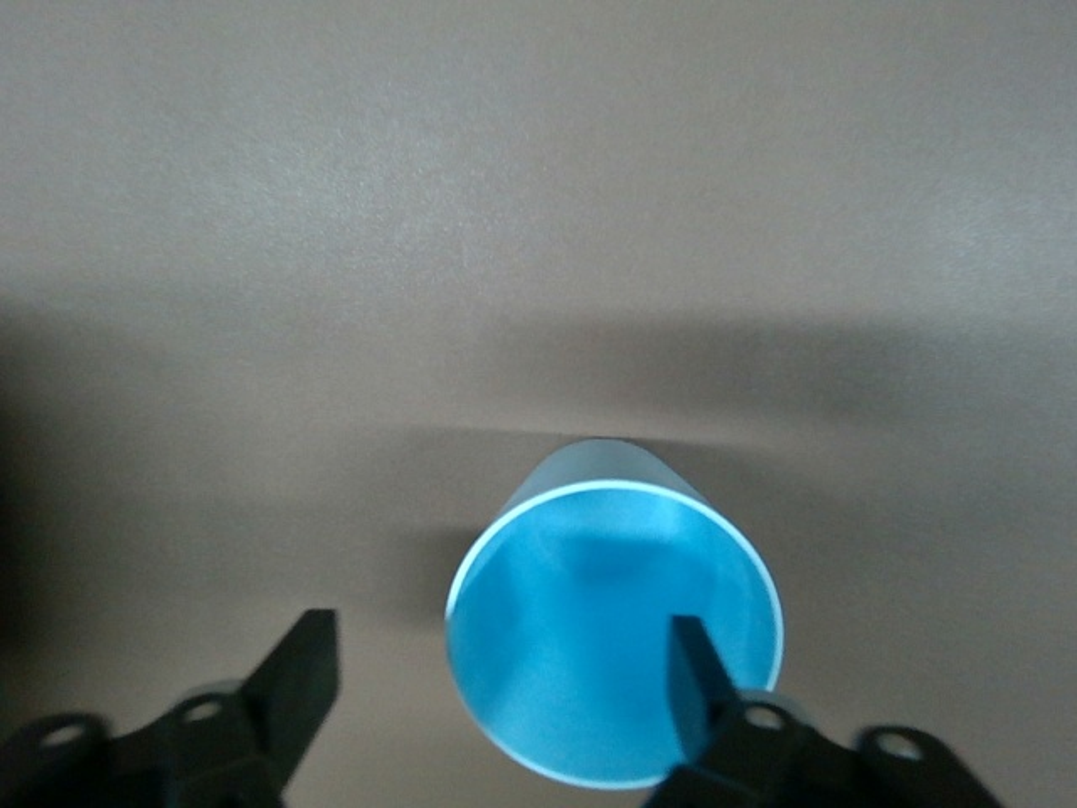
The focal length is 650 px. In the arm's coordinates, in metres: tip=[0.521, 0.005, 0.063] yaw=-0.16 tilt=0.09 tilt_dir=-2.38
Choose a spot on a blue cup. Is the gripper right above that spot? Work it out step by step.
Blue cup: pixel (603, 547)
Going straight down, the gripper lands at: (518, 585)
Offset right in the picture ≈ 0.028 m
Offset up in the picture ≈ 0.003 m
Picture right, in the arm's axes = (cos(yaw), sin(yaw)) = (cos(-0.16), sin(-0.16)) = (0.987, -0.159)
Picture up, in the arm's axes = (-sin(yaw), cos(yaw)) = (0.159, 0.987)
Move = offset right × picture right + offset up × picture up = 0.028 × (0.987, -0.159) + 0.003 × (0.159, 0.987) = (0.028, -0.001) m
Goal = tip + move = (0.521, 0.005) + (0.028, -0.001) = (0.549, 0.004) m
Distance to move = √(0.028² + (-0.001)²) = 0.028 m
Lined up (within 0.02 m)? 0.028 ≥ 0.02, so no
